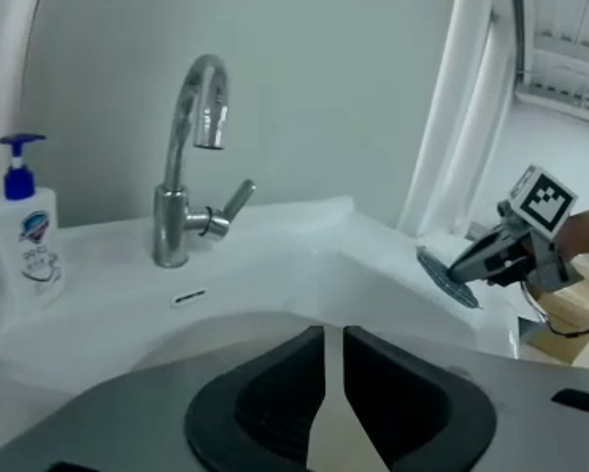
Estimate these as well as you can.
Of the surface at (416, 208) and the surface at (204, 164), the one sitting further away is the surface at (416, 208).
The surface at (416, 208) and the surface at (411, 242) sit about 85 centimeters from each other.
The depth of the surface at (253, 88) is 48 centimeters.
